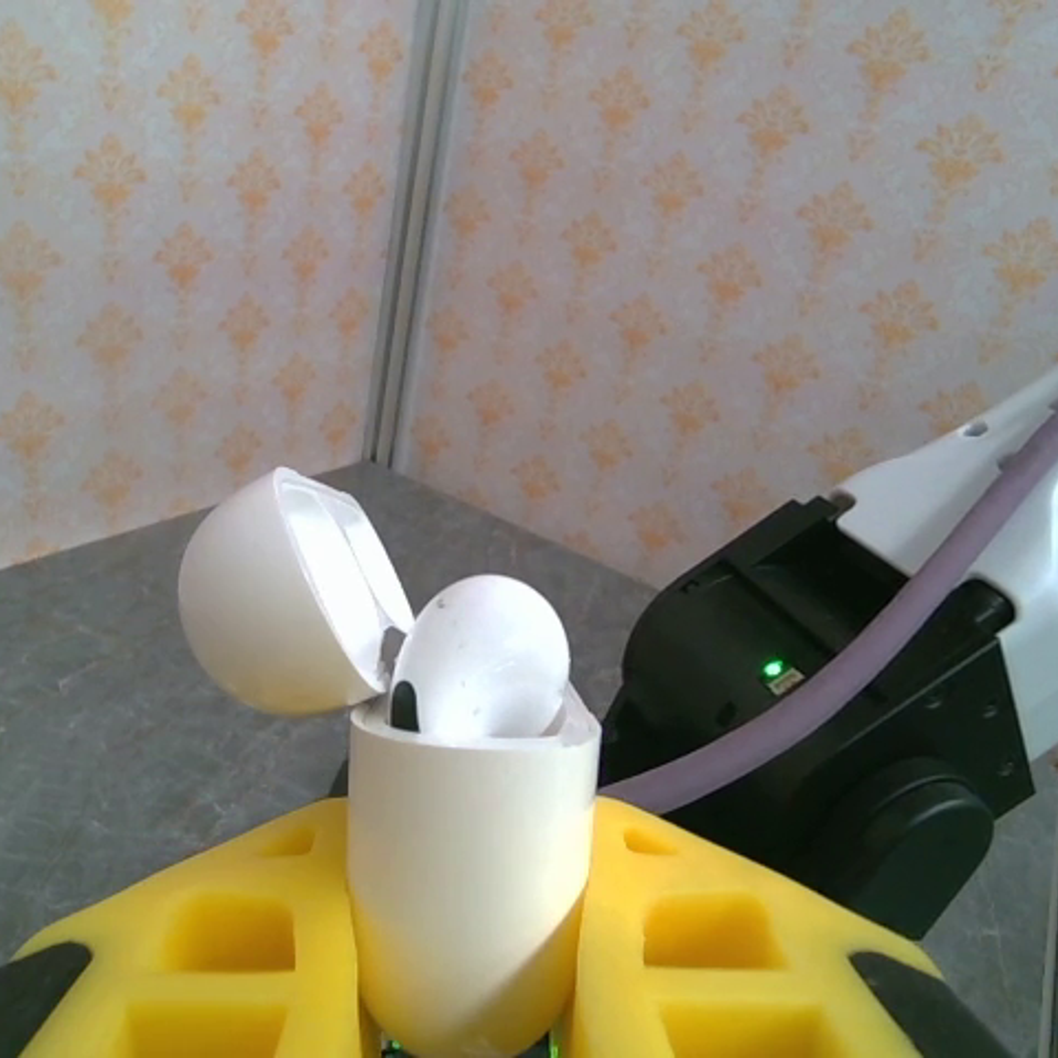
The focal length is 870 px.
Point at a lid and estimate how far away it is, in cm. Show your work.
Pixel: (292, 594)
Opposite edges: (235, 494), (341, 705)
Size in pixels = sqrt((341 - 235)**2 + (705 - 494)**2) = 236 px
Physical size ~ 1.9 cm
Distance = focal length * physical size / size in pixels = 870 * 1.9 / 236 = 7.0 cm
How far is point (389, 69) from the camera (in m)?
0.824
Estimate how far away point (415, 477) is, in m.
1.015
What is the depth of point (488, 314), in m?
0.902
